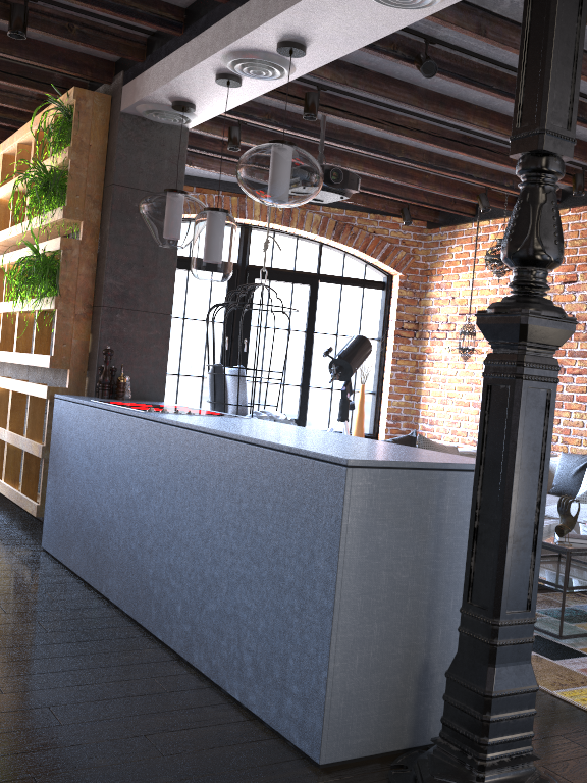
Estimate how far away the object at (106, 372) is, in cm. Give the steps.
Edges: (109, 346), (104, 399)
Actual span: about 28.5 cm
Span in pixels = sqrt((109 - 104)^2 + (399 - 346)^2) = 53 px
Focal length: about 900 px
Depth = focal length * actual span / span in pixels = 900 * 28.5 / 53 = 484.0 cm
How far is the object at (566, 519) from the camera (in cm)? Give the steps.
Edges: (568, 495), (565, 537)
Actual span: about 19.0 cm
Span in pixels = sqrt((568 - 565)^2 + (537 - 495)^2) = 42 px
Depth = focal length * actual span / span in pixels = 900 * 19.0 / 42 = 407.1 cm
